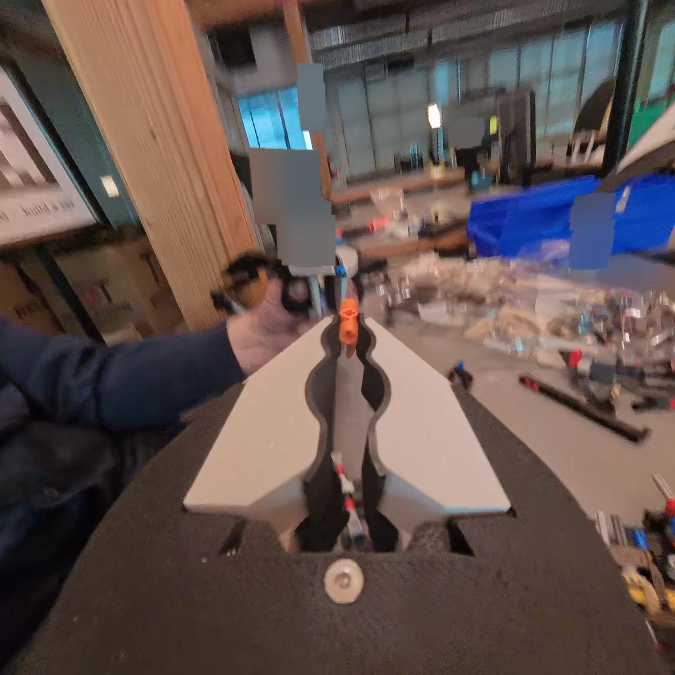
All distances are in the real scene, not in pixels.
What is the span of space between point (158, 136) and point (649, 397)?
0.81 meters

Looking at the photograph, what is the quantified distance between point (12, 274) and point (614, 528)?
343.2 centimetres

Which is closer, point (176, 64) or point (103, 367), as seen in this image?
point (103, 367)

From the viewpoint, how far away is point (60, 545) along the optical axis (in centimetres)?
28.6

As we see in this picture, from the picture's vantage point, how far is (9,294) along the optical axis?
2.44 metres

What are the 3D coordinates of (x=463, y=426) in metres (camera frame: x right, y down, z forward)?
(0.031, 0.022, 0.079)

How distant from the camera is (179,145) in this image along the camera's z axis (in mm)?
650

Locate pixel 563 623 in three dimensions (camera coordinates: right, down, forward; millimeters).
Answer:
(31, 39, 42)

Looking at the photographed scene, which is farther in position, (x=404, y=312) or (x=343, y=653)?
(x=404, y=312)

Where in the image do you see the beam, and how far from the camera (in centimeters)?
[582,407], 26.0 centimeters

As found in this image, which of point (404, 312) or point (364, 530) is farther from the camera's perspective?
point (404, 312)

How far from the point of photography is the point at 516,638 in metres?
0.04

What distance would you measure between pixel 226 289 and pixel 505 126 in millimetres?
1683

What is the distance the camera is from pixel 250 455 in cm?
7.3

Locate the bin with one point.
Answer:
(552,216)

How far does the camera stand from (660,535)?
0.17 metres

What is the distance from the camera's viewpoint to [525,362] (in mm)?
341

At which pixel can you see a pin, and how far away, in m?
(347,326), 0.132 m

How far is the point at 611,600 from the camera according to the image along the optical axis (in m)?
0.05

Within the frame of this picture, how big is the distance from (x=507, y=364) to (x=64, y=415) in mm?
490
